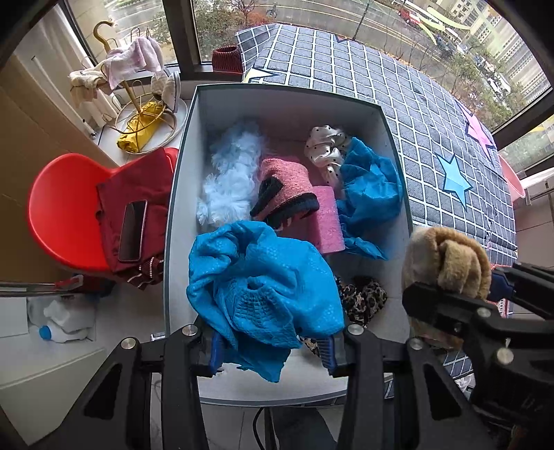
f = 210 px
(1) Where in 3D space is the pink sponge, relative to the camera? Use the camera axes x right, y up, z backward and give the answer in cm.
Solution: (4.6, 0.7, -20.0)
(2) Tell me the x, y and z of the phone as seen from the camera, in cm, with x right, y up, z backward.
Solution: (-35.1, 6.7, -46.3)
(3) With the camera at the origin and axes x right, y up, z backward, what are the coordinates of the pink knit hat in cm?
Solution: (1.3, 3.3, -18.2)
